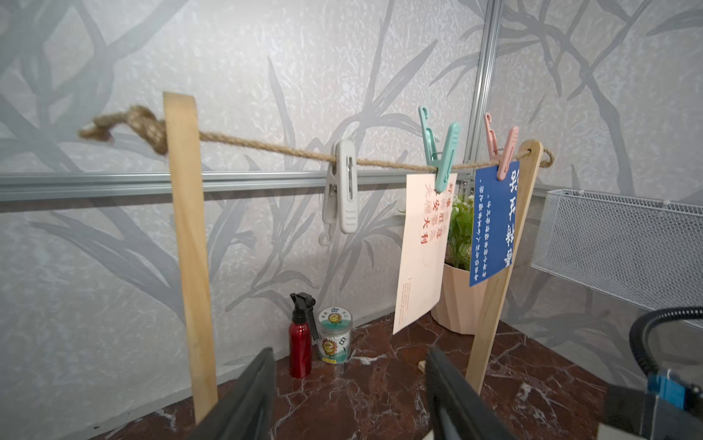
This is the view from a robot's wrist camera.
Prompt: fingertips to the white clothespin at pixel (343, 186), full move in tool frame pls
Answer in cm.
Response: left by 0.4 centimetres, up by 3.3 centimetres, forward by 9.0 centimetres

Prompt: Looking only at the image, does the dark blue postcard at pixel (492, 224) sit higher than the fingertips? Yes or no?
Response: yes

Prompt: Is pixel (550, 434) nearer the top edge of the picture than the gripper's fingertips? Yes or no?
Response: no

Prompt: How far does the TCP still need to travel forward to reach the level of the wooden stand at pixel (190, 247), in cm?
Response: roughly 3.9 centimetres

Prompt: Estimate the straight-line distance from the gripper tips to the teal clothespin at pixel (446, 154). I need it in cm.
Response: roughly 18.7 centimetres

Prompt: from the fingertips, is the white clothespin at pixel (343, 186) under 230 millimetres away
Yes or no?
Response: yes

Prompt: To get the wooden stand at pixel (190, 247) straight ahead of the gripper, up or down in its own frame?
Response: up

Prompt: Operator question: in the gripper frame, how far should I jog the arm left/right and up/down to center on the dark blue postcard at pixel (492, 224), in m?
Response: right by 0.185 metres, down by 0.063 metres

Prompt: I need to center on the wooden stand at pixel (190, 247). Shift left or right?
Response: left

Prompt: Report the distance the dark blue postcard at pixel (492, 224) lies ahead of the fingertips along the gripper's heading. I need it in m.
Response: roughly 0.219 metres

